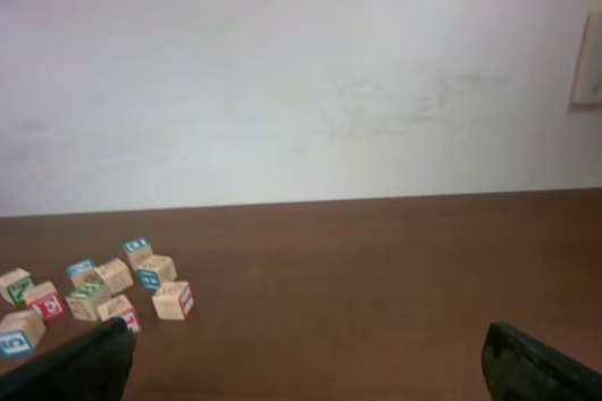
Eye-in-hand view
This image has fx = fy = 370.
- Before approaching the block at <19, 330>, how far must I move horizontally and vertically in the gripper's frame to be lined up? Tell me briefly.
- You'd move 29.1 cm left and 19.9 cm down.
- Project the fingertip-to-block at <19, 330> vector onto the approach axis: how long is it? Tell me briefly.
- 20.9 cm or so.
